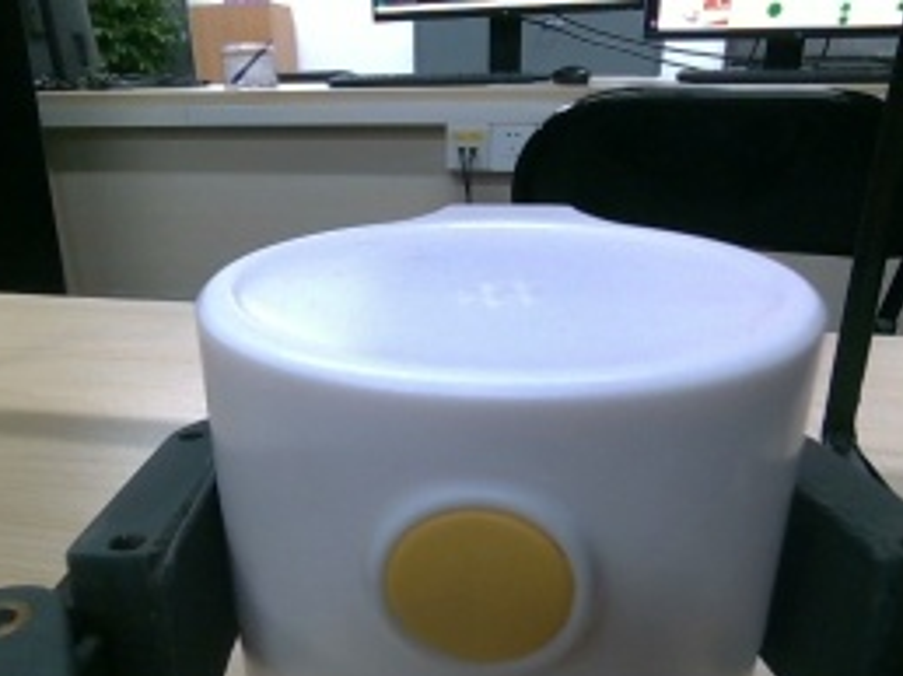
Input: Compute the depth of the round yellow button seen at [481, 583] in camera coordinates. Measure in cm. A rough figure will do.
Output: 6 cm.
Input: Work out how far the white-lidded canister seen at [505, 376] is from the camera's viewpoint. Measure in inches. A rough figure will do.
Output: Looks like 2 in.
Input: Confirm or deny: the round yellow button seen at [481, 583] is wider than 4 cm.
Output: No
